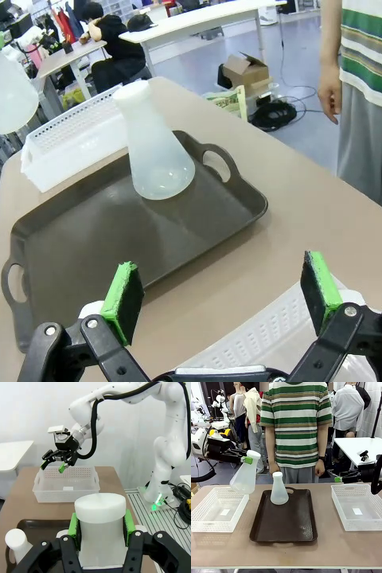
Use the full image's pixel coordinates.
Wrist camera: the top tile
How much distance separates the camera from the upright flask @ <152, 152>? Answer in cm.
40.6
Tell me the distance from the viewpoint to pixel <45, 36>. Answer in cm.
199.0
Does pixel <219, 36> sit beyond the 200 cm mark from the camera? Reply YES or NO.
YES
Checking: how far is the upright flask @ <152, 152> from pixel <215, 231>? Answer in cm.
14.1
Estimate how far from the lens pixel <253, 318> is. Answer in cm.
21.2
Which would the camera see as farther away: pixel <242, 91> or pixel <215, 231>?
pixel <242, 91>
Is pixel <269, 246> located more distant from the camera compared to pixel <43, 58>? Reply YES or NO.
NO
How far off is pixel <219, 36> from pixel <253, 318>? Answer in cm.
484.5
